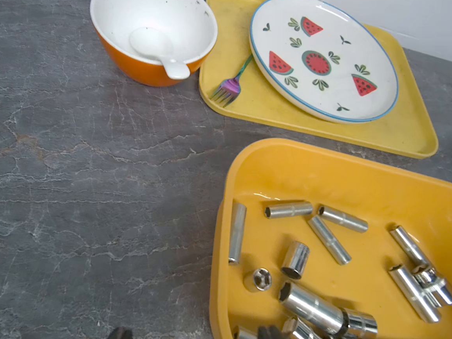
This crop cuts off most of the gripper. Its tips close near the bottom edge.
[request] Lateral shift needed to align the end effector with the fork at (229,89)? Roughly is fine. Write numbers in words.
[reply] four centimetres right
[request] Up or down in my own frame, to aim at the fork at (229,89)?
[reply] up
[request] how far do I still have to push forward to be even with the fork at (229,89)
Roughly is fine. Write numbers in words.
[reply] twenty-four centimetres
